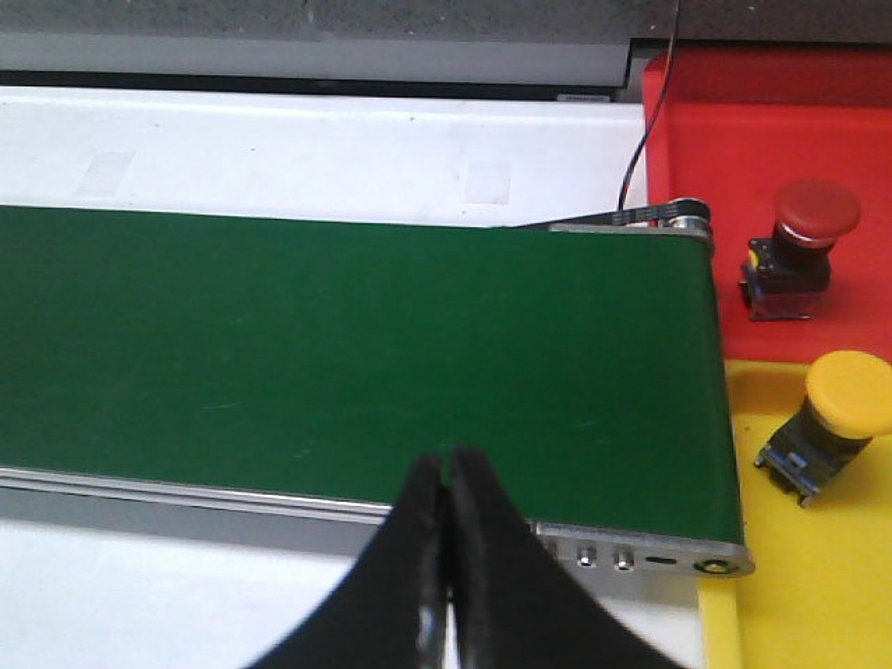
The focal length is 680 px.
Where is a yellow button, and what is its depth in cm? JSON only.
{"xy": [846, 382], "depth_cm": 27.5}
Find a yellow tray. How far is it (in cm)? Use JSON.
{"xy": [813, 606], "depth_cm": 29.7}
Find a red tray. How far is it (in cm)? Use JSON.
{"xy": [757, 119], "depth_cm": 47.9}
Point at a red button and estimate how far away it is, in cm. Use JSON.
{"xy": [816, 208], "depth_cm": 32.8}
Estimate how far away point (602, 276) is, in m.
0.325
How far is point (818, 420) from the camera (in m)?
0.282
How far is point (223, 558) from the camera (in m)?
0.335
